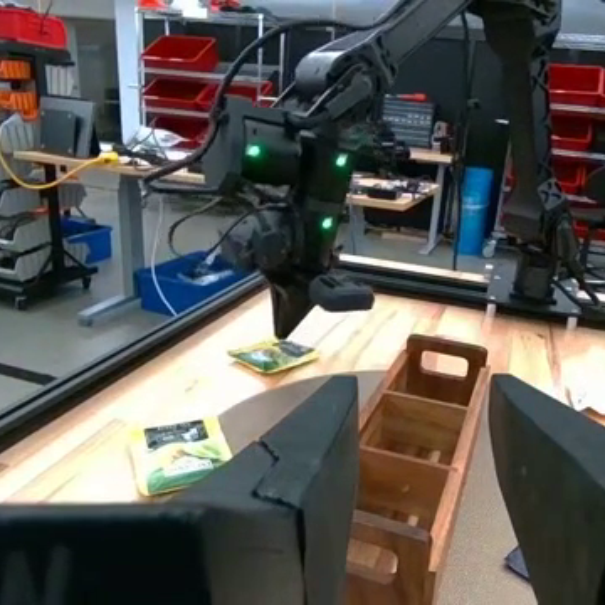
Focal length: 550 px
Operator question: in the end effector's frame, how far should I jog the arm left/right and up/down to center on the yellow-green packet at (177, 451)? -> left by 155 mm, down by 174 mm
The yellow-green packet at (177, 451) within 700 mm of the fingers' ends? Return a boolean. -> true
